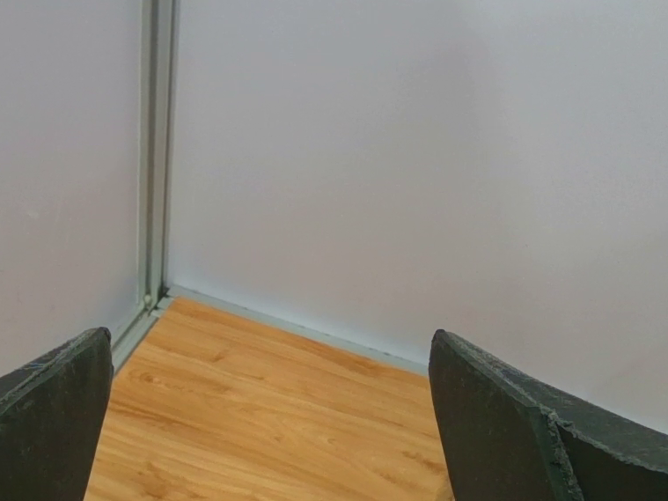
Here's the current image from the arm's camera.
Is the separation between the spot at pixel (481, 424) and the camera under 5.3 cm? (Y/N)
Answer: N
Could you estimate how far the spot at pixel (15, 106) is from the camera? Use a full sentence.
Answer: The distance from the camera to the spot at pixel (15, 106) comes out to 44.3 cm.
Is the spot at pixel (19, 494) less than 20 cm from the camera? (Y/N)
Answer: Y
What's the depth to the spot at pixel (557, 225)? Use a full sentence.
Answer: The estimated depth of the spot at pixel (557, 225) from the camera is 64.4 cm.
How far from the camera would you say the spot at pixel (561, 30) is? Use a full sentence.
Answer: The range from the camera to the spot at pixel (561, 30) is 55.8 cm.
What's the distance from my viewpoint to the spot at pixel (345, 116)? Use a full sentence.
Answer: The camera sees the spot at pixel (345, 116) at a depth of 63.6 cm.
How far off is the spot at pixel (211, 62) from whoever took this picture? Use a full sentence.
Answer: The distance from the camera to the spot at pixel (211, 62) is 63.6 cm.
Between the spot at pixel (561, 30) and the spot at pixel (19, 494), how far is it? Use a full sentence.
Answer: Measured in 3D, the distance from the spot at pixel (19, 494) to the spot at pixel (561, 30) is 58.9 cm.
